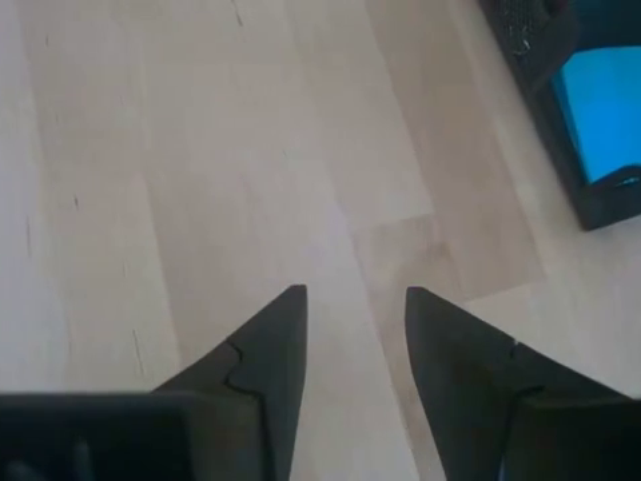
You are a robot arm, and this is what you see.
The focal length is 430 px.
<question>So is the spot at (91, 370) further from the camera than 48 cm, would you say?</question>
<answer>no</answer>
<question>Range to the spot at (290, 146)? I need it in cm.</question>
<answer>23.0 cm or so.</answer>
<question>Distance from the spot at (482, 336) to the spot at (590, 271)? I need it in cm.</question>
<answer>Approximately 19.0 cm.</answer>
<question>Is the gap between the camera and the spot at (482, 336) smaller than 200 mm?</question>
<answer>yes</answer>
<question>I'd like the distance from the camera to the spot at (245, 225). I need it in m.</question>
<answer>0.218 m or so.</answer>
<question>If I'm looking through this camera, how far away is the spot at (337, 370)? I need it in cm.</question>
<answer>It's about 20.6 cm away.</answer>
